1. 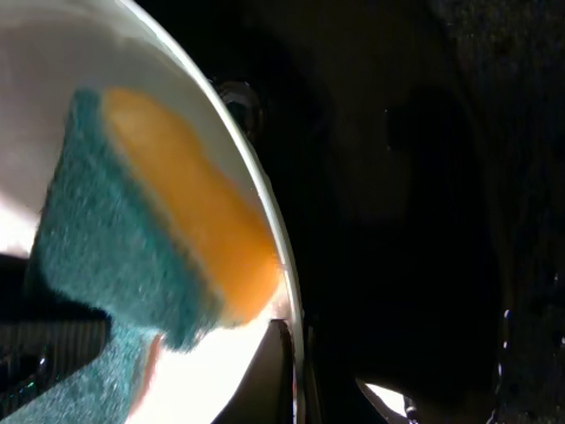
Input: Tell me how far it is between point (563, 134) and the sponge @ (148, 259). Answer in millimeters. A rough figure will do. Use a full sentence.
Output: Point (563, 134) and the sponge @ (148, 259) sit about 85 mm from each other.
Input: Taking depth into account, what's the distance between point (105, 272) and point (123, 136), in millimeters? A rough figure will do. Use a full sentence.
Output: The actual distance between point (105, 272) and point (123, 136) is close to 30 mm.
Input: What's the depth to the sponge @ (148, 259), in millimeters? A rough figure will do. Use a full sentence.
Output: The distance from the camera to the sponge @ (148, 259) is 80 mm.
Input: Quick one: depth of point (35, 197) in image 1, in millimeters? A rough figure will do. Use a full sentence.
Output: The camera sees point (35, 197) in image 1 at a depth of 124 mm.
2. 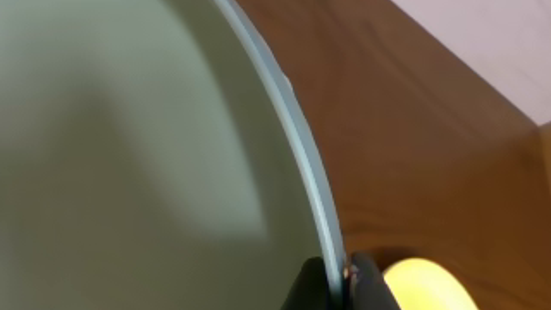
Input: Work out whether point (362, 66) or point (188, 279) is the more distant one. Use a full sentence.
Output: When point (362, 66) and point (188, 279) are compared by camera distance, the farther is point (362, 66).
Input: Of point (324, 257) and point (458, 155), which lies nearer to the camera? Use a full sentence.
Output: Between point (324, 257) and point (458, 155), the lens is nearest to point (324, 257).
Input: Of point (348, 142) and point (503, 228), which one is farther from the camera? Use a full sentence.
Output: Of the two, point (503, 228) and point (348, 142), the farther is point (503, 228).
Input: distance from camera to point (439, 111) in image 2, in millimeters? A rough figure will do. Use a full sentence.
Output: Measured from the camera, point (439, 111) in image 2 is 655 mm away.
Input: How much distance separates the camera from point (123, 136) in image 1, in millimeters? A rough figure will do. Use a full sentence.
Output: Along the camera's viewing axis, point (123, 136) in image 1 is 80 mm out.
